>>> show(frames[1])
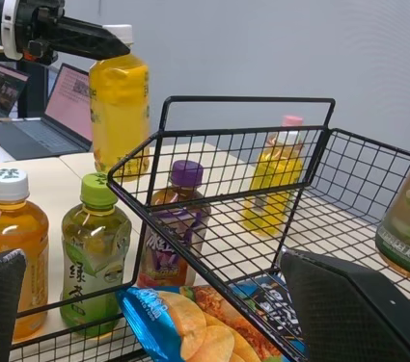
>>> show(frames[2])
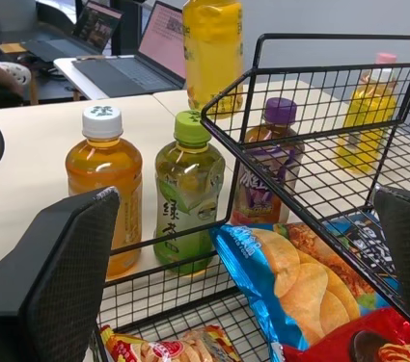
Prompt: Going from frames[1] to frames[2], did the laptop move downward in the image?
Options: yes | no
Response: no

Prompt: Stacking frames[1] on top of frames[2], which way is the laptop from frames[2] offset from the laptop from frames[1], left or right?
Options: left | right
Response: right

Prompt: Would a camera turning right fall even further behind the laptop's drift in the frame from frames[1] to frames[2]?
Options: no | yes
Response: no

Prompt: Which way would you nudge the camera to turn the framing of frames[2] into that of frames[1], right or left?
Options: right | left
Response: right

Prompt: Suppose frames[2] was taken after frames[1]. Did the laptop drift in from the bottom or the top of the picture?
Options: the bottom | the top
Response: the bottom

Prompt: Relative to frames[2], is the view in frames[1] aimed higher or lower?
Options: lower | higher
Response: higher

